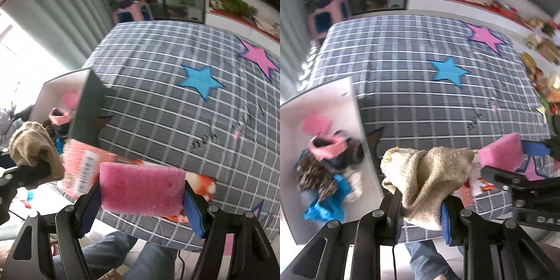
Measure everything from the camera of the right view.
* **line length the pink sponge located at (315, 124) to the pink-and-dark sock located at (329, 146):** 13 centimeters
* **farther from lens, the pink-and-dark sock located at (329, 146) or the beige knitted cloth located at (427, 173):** the pink-and-dark sock
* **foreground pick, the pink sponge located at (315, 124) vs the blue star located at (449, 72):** the pink sponge
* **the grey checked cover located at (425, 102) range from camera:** 36 centimeters
